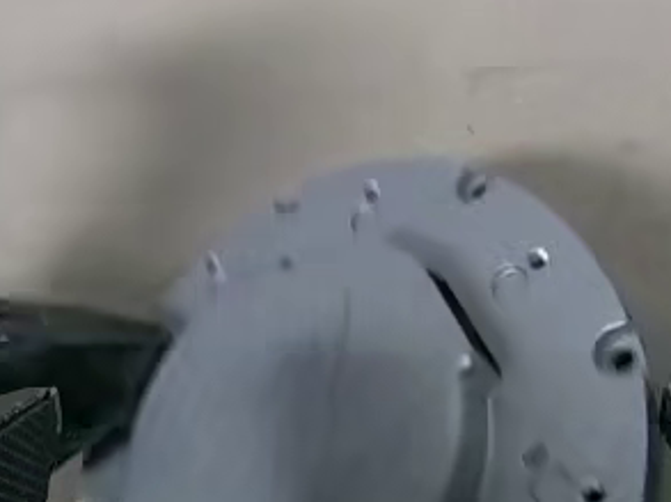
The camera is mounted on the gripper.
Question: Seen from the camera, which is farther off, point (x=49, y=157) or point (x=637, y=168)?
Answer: point (x=49, y=157)

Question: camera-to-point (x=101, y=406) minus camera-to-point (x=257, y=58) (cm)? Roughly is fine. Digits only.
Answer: -7

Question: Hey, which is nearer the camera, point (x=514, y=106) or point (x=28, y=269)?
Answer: point (x=514, y=106)

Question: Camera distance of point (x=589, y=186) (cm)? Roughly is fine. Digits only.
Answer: 15

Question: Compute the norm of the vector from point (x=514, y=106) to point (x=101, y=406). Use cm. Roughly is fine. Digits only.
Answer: 9

